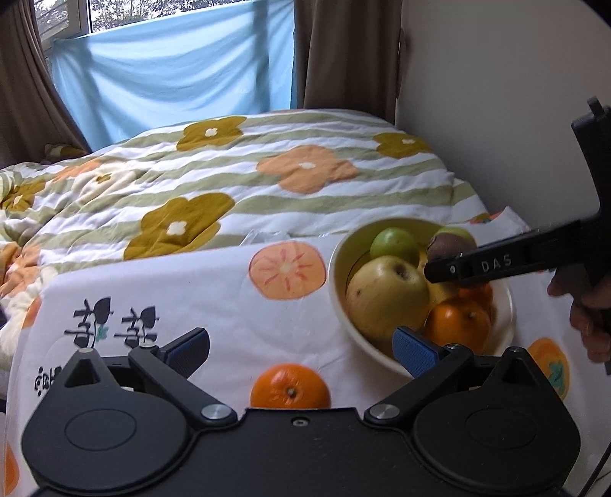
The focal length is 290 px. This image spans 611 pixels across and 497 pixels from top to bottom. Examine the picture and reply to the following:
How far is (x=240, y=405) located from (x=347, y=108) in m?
1.467

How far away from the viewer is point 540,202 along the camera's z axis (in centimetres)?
63.2

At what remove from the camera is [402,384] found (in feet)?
0.735

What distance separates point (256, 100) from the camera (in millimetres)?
1342

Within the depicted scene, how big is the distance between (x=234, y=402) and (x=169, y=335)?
9.5 centimetres

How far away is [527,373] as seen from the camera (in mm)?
69

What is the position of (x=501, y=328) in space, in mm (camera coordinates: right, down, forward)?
(199, 63, 229)

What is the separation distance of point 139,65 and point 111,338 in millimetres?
1461

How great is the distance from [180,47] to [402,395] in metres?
1.589

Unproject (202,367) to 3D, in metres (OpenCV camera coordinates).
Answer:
(-0.089, 0.091, 0.234)

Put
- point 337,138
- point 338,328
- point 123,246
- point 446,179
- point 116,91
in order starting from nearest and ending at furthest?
point 338,328 → point 123,246 → point 446,179 → point 337,138 → point 116,91

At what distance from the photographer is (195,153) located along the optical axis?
35.73 inches

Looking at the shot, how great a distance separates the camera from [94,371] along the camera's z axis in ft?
0.238

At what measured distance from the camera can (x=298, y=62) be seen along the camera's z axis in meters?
1.154

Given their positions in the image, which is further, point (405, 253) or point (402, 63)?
point (402, 63)

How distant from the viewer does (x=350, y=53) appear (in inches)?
42.78

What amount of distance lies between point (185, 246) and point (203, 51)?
1.144m

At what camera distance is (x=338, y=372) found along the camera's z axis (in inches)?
9.21

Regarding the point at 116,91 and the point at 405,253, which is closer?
the point at 405,253

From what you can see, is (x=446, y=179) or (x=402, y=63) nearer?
(x=446, y=179)

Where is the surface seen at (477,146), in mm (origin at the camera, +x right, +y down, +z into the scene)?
(651, -441, 843)

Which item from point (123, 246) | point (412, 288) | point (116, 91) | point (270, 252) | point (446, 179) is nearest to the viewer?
point (412, 288)

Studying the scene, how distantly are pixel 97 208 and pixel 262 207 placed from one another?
0.553 metres
